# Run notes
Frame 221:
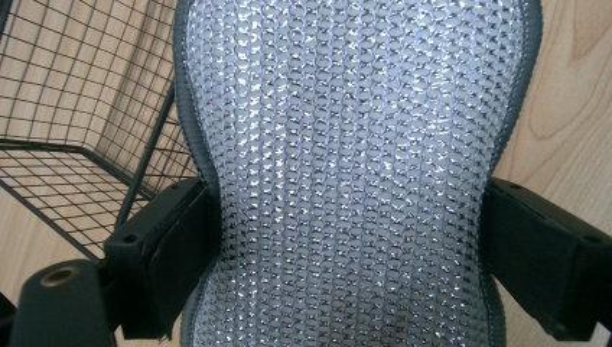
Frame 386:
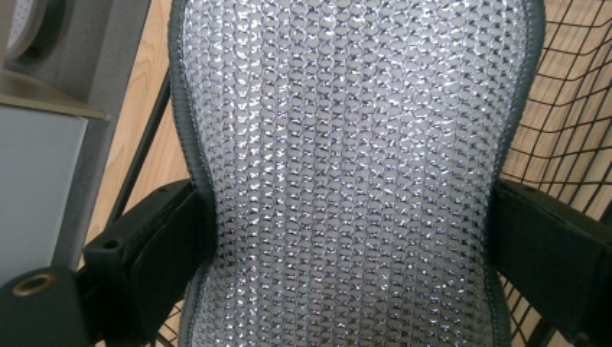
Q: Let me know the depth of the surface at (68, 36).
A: about 129.2 cm
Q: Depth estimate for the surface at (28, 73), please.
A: about 138.4 cm
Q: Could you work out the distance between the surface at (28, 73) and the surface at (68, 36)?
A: about 29.1 cm
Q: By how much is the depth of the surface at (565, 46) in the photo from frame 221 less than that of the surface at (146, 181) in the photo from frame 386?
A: 12.9 cm
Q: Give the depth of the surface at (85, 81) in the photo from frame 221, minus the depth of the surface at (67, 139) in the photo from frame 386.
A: -78.5 cm
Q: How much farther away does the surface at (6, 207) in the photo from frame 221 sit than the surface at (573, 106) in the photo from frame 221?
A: about 17.2 cm
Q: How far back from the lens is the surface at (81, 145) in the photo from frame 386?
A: about 112.4 cm
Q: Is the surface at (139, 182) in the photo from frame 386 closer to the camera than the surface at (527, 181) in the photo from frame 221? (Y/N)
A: N
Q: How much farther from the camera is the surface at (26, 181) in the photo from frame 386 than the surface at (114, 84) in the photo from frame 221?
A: 72.2 cm
